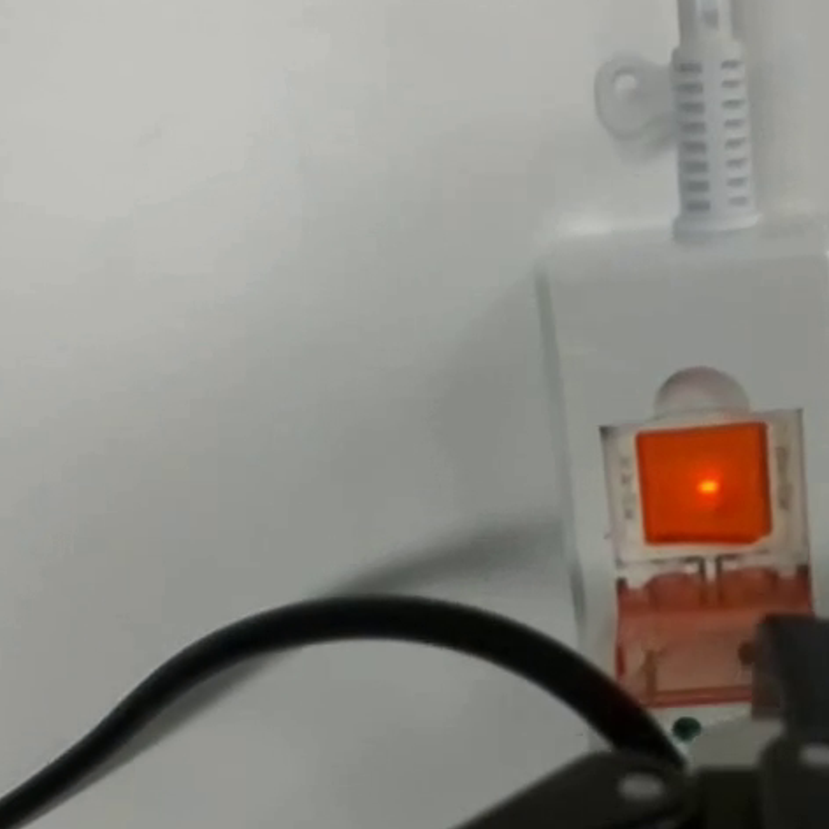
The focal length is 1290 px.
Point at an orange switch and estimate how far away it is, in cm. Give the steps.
Position in the image: (705, 482)
Opposite edges: (638, 491), (769, 482)
Apparent size = √((769 − 638)² + (491 − 482)²) = 131 px
Real size ≈ 2.2 cm
Distance = focal length × real size ÷ apparent size = 1290 × 2.2 ÷ 131 = 21.7 cm
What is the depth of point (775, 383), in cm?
20.5
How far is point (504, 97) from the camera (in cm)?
23.0
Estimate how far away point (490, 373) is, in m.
0.247
